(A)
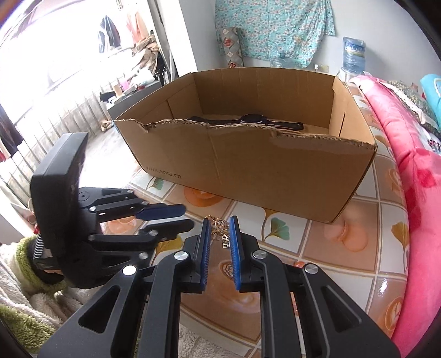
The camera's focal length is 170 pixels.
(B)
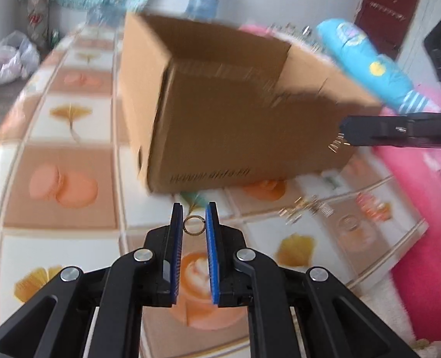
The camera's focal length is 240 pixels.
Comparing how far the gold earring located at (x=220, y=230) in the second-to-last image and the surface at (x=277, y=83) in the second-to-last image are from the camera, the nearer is the gold earring located at (x=220, y=230) in the second-to-last image.
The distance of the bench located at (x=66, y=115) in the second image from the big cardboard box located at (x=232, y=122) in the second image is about 19.1 centimeters.
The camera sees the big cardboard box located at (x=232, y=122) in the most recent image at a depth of 16.2 centimeters.
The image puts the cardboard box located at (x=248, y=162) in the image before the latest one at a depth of 15.0 centimeters.
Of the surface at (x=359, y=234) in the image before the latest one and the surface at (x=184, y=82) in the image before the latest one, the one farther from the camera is the surface at (x=184, y=82) in the image before the latest one.
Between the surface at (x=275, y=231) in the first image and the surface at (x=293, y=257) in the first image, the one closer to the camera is the surface at (x=293, y=257) in the first image.
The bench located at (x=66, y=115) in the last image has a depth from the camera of 21.8 centimeters.
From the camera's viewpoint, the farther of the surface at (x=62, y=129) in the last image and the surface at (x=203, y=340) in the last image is the surface at (x=62, y=129) in the last image.
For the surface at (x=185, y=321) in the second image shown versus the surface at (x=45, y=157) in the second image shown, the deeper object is the surface at (x=45, y=157) in the second image shown.
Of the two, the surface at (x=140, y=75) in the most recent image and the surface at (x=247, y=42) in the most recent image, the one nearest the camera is the surface at (x=140, y=75) in the most recent image.
